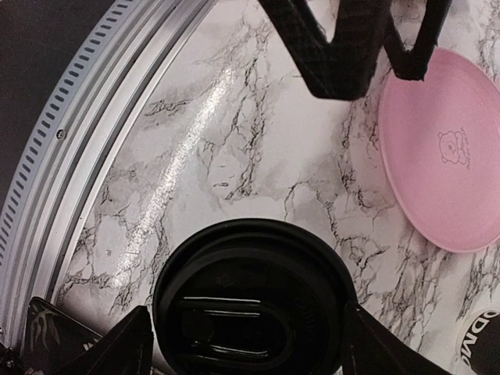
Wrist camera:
**Report fingertip-to-black lid at (252, 293) range.**
0.012 m

**Move the jaws to point at the pink plate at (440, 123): how far each way?**
right: 0.193 m, up: 0.050 m

**How far must the jaws travel forward to reach the level of the pink plate?**
0.155 m

